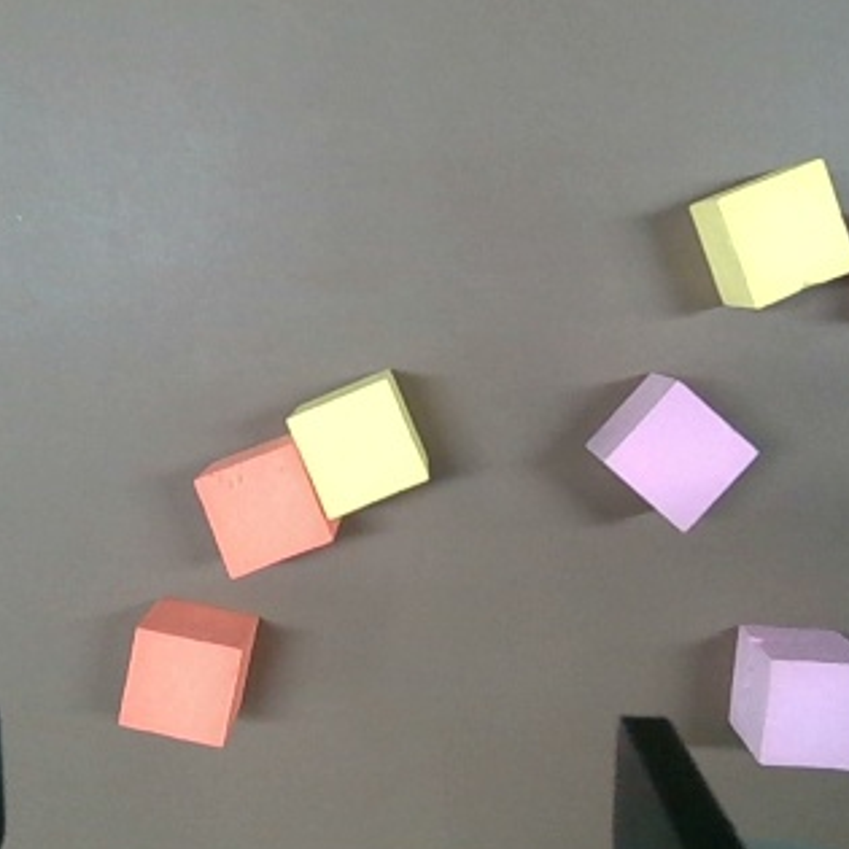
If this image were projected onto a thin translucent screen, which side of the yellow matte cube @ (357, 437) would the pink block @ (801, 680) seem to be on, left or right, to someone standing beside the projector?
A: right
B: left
A
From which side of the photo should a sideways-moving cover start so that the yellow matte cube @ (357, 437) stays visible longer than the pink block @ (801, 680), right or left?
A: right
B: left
A
